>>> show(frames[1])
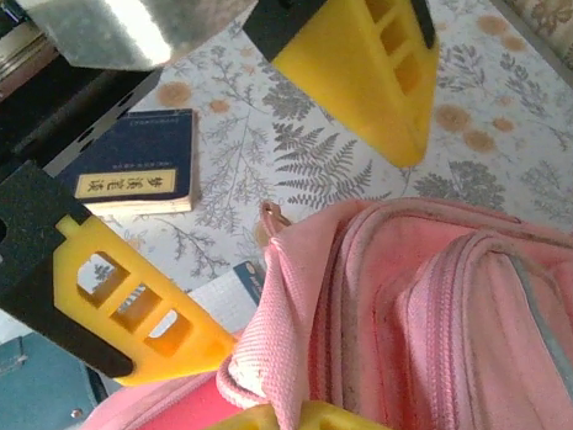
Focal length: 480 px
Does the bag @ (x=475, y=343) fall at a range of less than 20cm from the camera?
yes
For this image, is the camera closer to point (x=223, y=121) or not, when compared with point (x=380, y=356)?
no
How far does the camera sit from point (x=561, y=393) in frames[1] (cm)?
12.2cm
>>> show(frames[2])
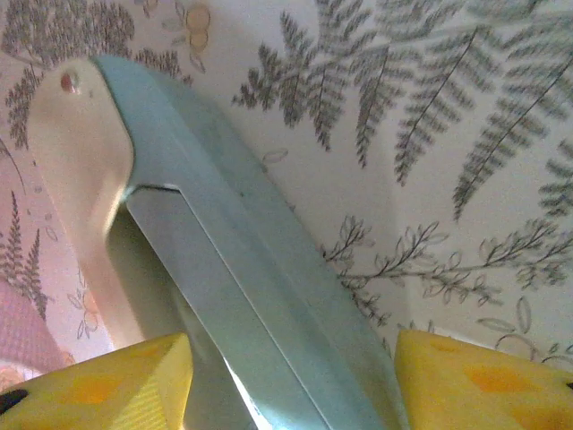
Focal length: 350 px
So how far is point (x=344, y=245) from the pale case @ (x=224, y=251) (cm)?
4.1cm
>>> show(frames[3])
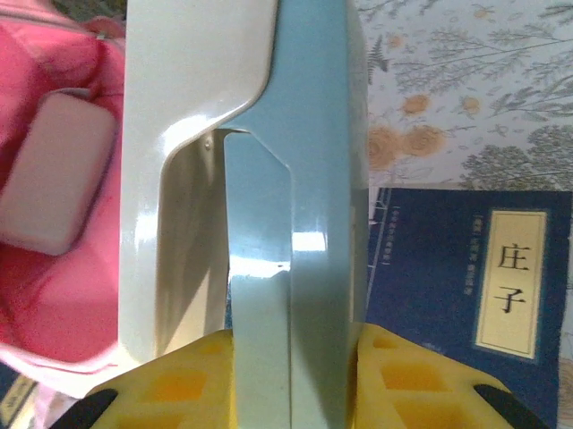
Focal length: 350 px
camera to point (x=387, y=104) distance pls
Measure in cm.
32.9cm
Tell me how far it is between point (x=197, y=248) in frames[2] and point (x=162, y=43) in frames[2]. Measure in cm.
9.1cm
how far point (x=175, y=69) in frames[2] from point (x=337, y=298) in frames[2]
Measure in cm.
10.4cm
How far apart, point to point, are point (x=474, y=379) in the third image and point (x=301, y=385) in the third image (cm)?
3.4cm
